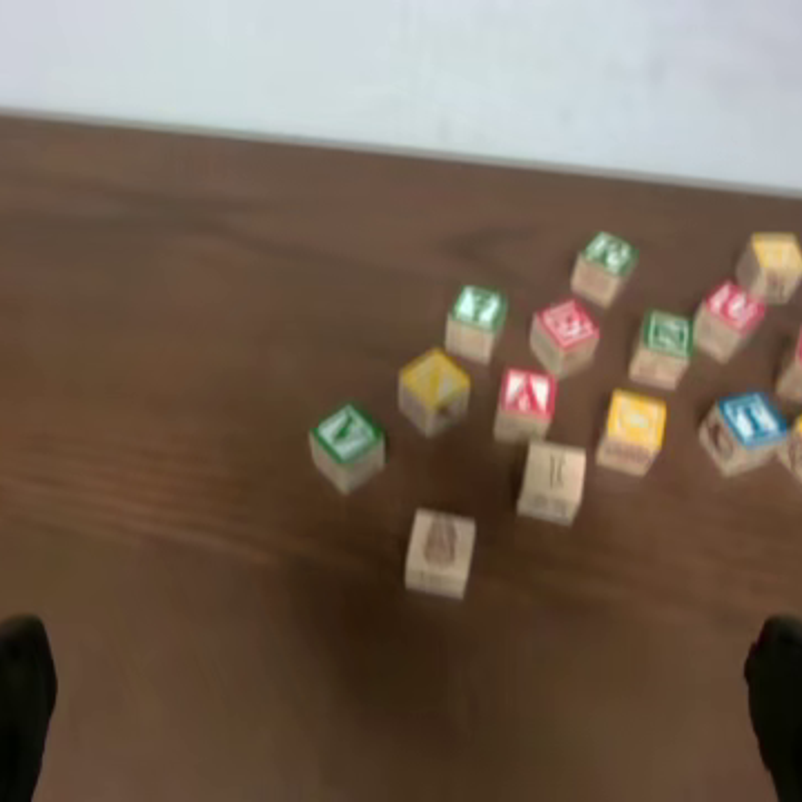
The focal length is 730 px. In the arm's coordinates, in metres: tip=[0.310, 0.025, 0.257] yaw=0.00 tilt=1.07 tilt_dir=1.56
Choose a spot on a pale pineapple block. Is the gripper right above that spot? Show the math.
Pale pineapple block: pixel (629, 446)
Where the gripper would land: below the image
Error right in the image ≈ 0.134 m
Error up in the image ≈ 0.182 m
Image right, in the arm's axes = (cos(yaw), sin(yaw)) = (cos(0.00), sin(0.00)) = (1.000, 0.000)
Image up, in the arm's axes = (-sin(yaw), cos(yaw)) = (0.000, 1.000)
Move = error right × image right + error up × image up = 0.134 × (1.000, 0.000) + 0.182 × (0.000, 1.000) = (0.134, 0.182) m
Goal = tip + move = (0.310, 0.025) + (0.134, 0.182) = (0.444, 0.207) m
Distance to move = √(0.134² + 0.182²) = 0.226 m
Lined up (within 0.02 m)? 0.226 ≥ 0.02, so no
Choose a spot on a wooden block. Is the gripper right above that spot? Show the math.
Wooden block: pixel (742, 431)
Where the gripper would land: below the image
Error right in the image ≈ 0.196 m
Error up in the image ≈ 0.189 m
Image right, in the arm's axes = (cos(yaw), sin(yaw)) = (cos(0.00), sin(0.00)) = (1.000, 0.000)
Image up, in the arm's axes = (-sin(yaw), cos(yaw)) = (0.000, 1.000)
Move = error right × image right + error up × image up = 0.196 × (1.000, 0.000) + 0.189 × (0.000, 1.000) = (0.196, 0.189) m
Goal = tip + move = (0.310, 0.025) + (0.196, 0.189) = (0.506, 0.214) m
Distance to move = √(0.196² + 0.189²) = 0.272 m
Lined up (within 0.02 m)? 0.272 ≥ 0.02, so no
